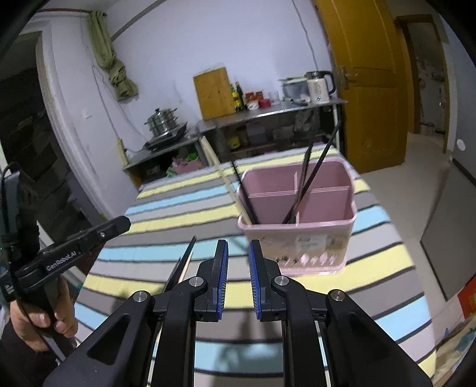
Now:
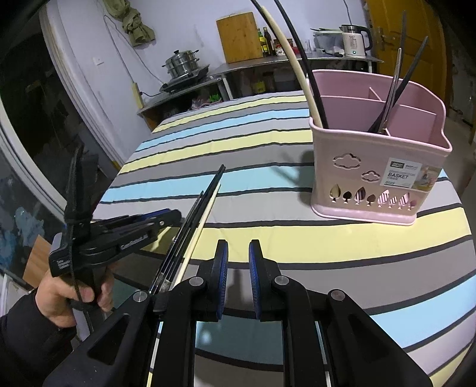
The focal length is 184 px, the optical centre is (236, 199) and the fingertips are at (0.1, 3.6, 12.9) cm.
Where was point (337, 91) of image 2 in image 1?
[265, 187]
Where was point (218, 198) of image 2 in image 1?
[191, 263]
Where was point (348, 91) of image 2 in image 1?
[274, 185]
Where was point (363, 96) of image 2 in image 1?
[286, 186]
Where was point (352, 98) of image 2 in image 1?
[272, 195]
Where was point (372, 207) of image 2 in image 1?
[299, 265]
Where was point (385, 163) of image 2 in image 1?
[293, 240]
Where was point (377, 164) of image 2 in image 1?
[288, 242]
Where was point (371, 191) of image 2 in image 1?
[293, 256]
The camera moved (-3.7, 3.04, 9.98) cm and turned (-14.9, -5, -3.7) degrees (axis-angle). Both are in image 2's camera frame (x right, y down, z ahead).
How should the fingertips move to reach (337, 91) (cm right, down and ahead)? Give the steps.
In image 1: (265, 187)
Lens distortion: too large to triangulate
Depth by eye ≈ 15.9 cm
Right of the camera ≈ 11.5 cm
Down from the camera ≈ -12.3 cm
Offset = (right, down, depth) - fingertips = (11.5, -12.3, 15.9) - (0.1, 3.6, 12.9) = (11.4, -15.9, 3.0) cm
If I closed now, would that point be between the fingertips? no
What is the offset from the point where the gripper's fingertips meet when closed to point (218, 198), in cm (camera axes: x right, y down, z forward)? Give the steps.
In image 1: (191, 263)
Lens distortion: too large to triangulate
Depth by eye ≈ 26.3 cm
Right of the camera = (x - centre x) × depth / focal length = (218 - 236) × 26.3 / 184 = -2.6 cm
Down from the camera = (y - centre y) × depth / focal length = (198 - 199) × 26.3 / 184 = -0.1 cm
Offset = (right, down, depth) - fingertips = (-2.6, -0.1, 26.3) - (0.1, 3.6, 12.9) = (-2.7, -3.7, 13.4) cm
If I closed now, would that point be between the fingertips? no
